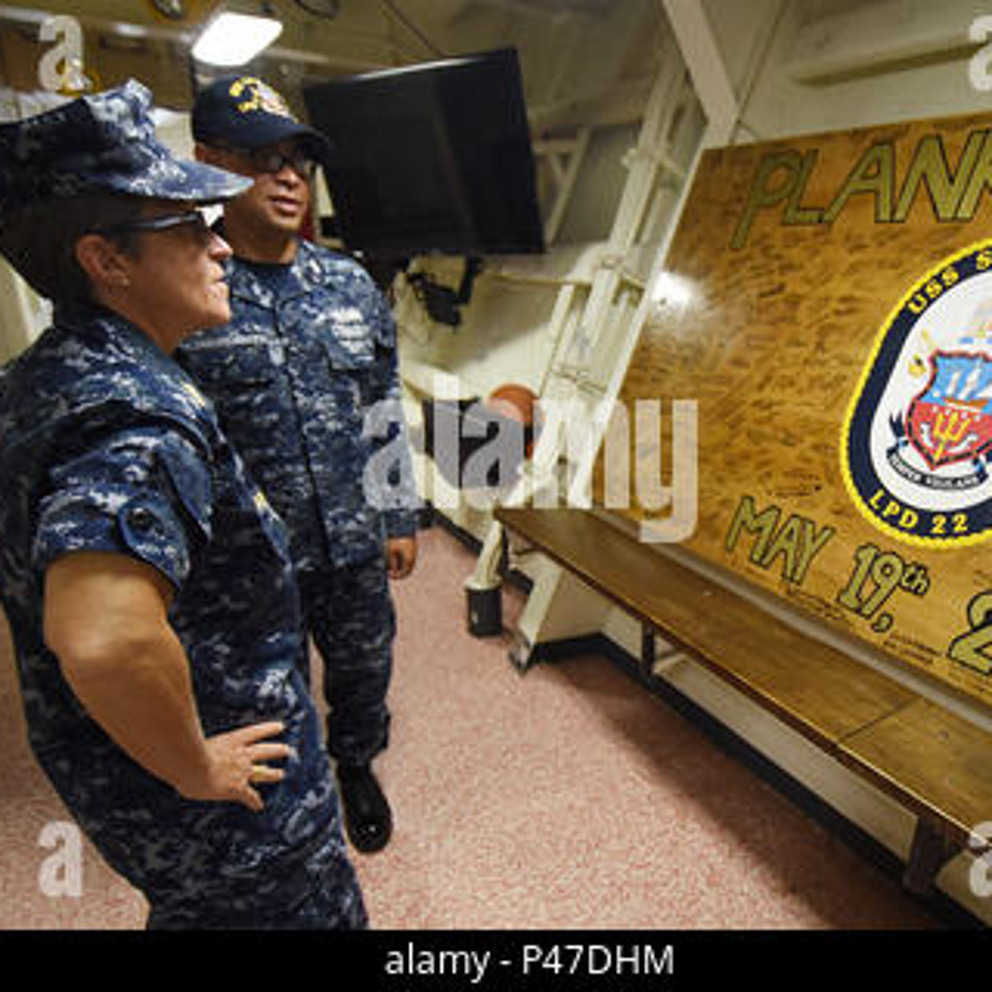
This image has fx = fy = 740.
What would you say the width of the flat screen monitor at column 432, row 159 is?
0.84m
